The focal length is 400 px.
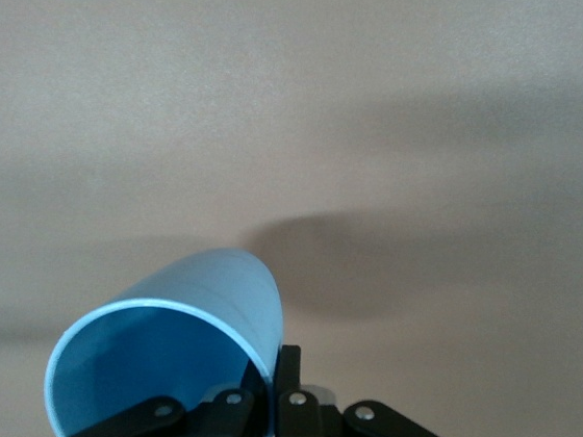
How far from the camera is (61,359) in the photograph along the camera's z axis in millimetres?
131

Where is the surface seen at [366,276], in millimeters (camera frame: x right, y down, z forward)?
(52, 40, 276)

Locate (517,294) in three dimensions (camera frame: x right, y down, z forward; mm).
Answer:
(156, 53, 271)

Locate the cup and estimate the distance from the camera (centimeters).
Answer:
(173,353), 19.6 centimeters

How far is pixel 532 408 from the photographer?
29.4 cm

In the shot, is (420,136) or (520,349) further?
(520,349)

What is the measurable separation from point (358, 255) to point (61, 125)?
21.2 centimetres

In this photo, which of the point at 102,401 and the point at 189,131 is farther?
the point at 189,131

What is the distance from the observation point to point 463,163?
25.1 cm

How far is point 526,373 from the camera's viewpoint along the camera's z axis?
287mm

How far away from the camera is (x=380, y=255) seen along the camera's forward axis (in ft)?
0.891

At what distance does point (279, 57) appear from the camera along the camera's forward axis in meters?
0.244

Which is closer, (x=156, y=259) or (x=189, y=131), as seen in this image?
(x=189, y=131)

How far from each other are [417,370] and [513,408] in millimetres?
81

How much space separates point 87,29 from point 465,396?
1.178 ft

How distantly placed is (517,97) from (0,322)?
395 millimetres

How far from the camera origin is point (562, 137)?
0.243 m

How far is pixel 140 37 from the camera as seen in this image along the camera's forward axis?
24.7cm
